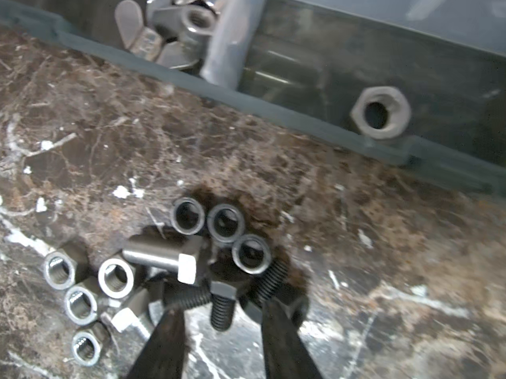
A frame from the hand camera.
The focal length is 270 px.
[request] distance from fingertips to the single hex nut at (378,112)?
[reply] I estimate 11.6 cm.
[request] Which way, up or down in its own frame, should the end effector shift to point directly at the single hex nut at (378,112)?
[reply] In gripper coordinates, pointing straight at the single hex nut at (378,112) requires the gripper to move up.
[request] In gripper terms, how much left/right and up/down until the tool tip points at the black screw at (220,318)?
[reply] Approximately 0.1 cm to the left and 5.0 cm down.
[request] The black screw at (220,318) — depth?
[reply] About 14.8 cm from the camera.
